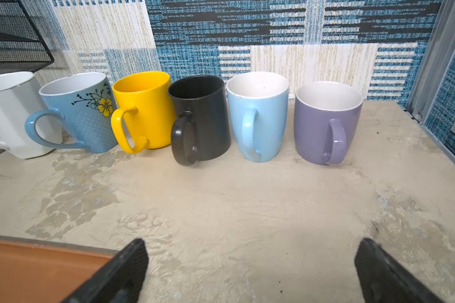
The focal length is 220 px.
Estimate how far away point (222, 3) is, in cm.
42.2
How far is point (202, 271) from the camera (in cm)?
20.2
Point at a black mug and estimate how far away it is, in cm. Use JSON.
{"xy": [201, 117], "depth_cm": 28.4}
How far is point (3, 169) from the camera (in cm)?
33.1
